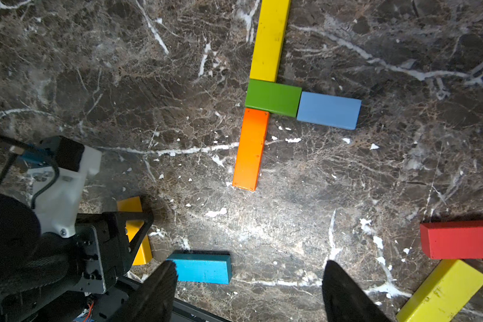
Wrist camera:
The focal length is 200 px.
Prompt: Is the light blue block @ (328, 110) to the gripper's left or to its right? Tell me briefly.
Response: Confirmed: right.

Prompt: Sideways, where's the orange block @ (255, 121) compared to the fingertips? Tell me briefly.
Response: About 0.007 m to the right.

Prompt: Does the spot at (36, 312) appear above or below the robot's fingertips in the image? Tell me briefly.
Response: In the image, the spot at (36, 312) is below the robot's fingertips.

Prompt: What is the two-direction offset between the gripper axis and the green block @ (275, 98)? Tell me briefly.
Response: Go 0.028 m to the right and 0.040 m up.

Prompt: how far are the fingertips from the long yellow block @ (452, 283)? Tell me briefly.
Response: The gap is 0.239 m.

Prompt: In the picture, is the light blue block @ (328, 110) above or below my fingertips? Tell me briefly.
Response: The light blue block @ (328, 110) appears above the fingertips in the picture.

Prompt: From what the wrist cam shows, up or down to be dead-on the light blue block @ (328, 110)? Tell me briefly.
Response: Camera frame says up.

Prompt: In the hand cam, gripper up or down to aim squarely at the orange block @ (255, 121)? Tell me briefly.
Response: It's up.

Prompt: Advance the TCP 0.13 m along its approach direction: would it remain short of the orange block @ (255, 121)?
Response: Yes

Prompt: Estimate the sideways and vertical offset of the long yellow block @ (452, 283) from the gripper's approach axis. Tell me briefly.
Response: Shift 0.204 m to the right and 0.109 m down.

